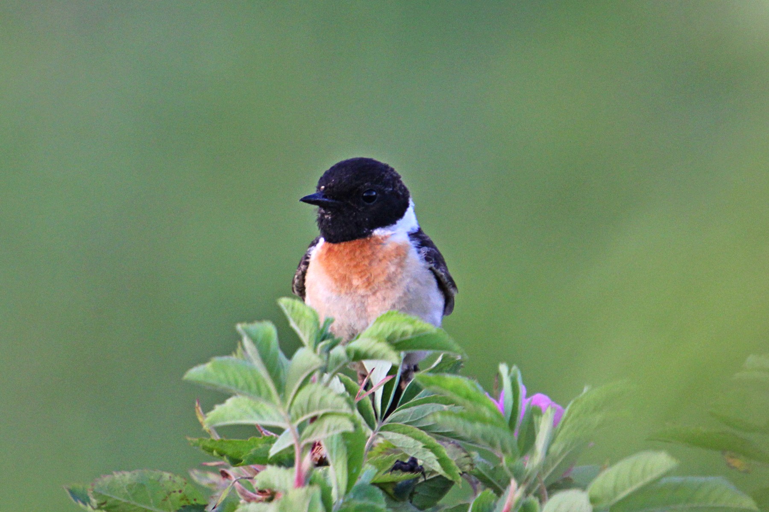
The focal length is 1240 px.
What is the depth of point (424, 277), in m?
0.385
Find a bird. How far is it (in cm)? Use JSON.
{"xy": [371, 254], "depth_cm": 38.3}
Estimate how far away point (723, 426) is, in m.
0.203
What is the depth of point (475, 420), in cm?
19.5
